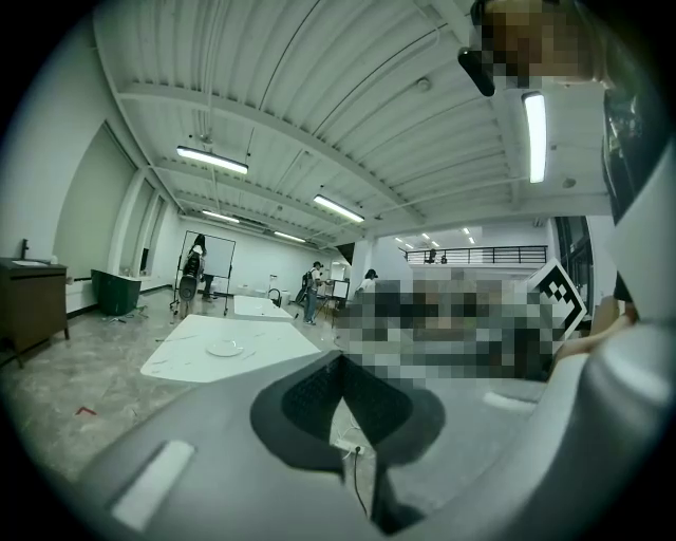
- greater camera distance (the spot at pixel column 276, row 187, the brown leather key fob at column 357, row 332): not in view
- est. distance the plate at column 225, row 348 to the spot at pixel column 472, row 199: 3.65 m
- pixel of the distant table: column 260, row 336
